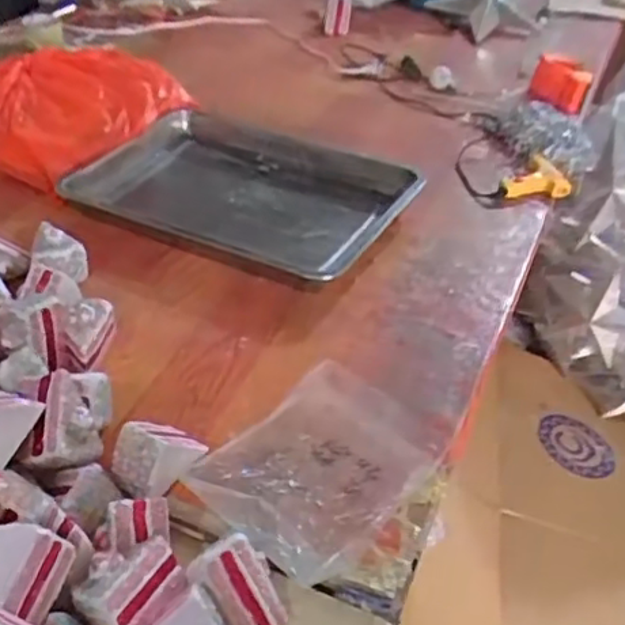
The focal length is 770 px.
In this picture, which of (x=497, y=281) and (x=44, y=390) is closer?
(x=44, y=390)

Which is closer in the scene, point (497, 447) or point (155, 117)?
point (155, 117)

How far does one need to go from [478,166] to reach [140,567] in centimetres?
96.6

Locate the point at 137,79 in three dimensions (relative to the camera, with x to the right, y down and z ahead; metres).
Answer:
(-0.278, -0.364, 1.247)

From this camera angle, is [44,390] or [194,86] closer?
[44,390]

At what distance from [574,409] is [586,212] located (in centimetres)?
46.9

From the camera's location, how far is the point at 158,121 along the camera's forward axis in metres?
1.228

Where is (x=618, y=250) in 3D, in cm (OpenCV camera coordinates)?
(66.2, -12.6, 178.8)

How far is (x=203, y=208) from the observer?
3.698 ft

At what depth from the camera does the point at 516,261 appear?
1109 millimetres

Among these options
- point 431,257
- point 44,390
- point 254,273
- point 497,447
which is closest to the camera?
point 44,390

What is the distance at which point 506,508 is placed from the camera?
5.180 feet

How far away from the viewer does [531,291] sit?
75.19 inches

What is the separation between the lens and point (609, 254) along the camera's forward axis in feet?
5.895

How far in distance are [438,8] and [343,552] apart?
1.506 metres

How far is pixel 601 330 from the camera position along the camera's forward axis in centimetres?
188.0

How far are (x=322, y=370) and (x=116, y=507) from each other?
30.1cm

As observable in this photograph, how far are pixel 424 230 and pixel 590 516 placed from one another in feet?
2.836

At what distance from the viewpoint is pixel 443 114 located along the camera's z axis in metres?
1.513

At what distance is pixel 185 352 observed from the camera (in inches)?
34.38

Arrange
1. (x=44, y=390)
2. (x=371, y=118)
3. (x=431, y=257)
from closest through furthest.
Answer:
1. (x=44, y=390)
2. (x=431, y=257)
3. (x=371, y=118)

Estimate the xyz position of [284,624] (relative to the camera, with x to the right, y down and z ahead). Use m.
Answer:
(-0.023, 0.268, 0.633)

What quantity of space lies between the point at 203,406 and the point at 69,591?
0.904 feet
